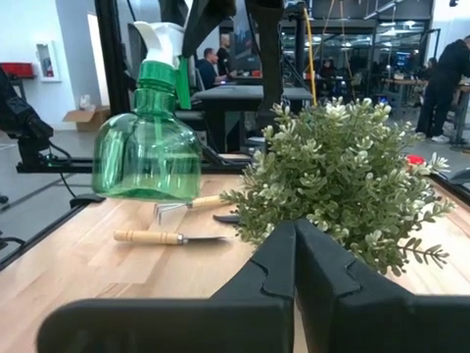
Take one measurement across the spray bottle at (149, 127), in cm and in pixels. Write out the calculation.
Actual span: about 14.2 cm
Opposite edges: (145, 199), (155, 23)
Span in pixels = sqrt((155 - 145)^2 + (199 - 23)^2) = 176 px
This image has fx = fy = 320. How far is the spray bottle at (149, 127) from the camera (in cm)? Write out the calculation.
Distance = focal length * actual span / span in pixels = 320 * 14.2 / 176 = 25.8 cm
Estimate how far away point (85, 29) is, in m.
5.420
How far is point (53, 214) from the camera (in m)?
2.524
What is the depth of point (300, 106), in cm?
121.0
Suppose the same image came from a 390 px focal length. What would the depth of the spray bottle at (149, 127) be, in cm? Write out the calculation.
Distance = focal length * actual span / span in pixels = 390 * 14.2 / 176 = 31.5 cm
